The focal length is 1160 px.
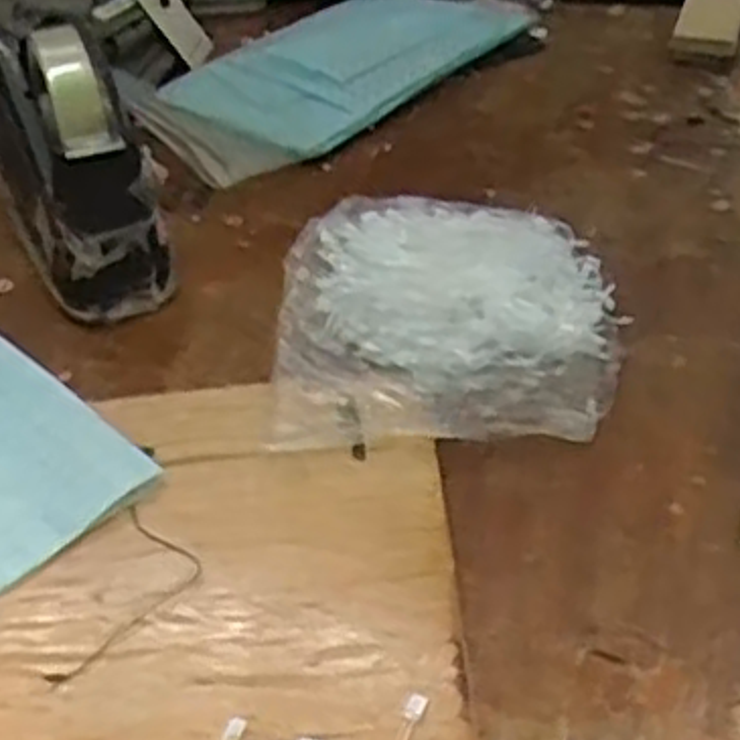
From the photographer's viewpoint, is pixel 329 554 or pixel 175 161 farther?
pixel 175 161

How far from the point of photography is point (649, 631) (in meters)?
0.47

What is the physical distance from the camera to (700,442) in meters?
0.54

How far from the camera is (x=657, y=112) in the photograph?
78.2 cm

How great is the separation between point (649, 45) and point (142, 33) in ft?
1.24

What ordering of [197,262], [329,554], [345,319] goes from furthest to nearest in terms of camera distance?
[197,262], [345,319], [329,554]

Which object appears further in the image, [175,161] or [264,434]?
[175,161]

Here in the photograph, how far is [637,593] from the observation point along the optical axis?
48.0 centimetres

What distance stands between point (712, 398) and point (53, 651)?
32.0 centimetres

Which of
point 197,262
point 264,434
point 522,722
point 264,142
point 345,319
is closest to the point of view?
point 522,722

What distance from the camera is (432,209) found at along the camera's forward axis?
0.64m

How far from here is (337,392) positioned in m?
0.56

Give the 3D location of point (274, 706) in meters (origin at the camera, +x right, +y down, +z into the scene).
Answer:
(-0.035, 0.126, 0.448)

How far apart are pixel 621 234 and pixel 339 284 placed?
0.18 m

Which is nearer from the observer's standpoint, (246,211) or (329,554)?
(329,554)

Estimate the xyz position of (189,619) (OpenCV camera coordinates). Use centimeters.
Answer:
(-7.2, 10.0, 48.1)

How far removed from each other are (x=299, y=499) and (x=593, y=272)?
0.698ft

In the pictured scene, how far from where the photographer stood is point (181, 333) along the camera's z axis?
0.64 metres

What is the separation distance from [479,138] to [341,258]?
186mm

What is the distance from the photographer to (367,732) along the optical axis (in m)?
0.44

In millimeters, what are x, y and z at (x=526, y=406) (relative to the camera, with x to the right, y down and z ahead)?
(74, 17, 547)

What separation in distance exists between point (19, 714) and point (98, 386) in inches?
7.63

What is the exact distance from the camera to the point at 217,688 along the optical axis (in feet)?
1.50
